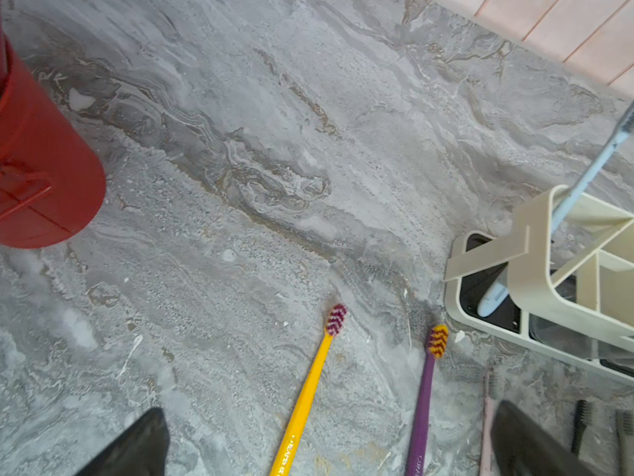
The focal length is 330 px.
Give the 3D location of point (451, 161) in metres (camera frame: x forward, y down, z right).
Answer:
(0.342, -0.076, 0.143)

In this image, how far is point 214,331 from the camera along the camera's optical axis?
257mm

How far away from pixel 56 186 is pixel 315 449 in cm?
24.2

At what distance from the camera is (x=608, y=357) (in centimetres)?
28.6

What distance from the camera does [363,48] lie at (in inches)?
14.13

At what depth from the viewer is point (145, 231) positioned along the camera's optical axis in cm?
26.6

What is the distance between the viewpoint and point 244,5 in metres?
0.343

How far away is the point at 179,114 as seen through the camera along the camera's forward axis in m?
0.297

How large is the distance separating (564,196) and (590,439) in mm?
225

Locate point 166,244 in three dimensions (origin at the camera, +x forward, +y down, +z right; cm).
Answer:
(26.7, 0.5, -12.0)

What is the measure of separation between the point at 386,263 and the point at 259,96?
192 millimetres

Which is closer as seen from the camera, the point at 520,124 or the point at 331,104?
the point at 331,104

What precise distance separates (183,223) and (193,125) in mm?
87

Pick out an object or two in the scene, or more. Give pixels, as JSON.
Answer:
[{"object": "blue toothbrush", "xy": [592, 175]}]

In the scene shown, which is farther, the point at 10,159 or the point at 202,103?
the point at 202,103

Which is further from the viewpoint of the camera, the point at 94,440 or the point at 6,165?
the point at 94,440

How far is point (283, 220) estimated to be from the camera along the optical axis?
29.0cm

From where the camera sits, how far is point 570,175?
1.212 ft
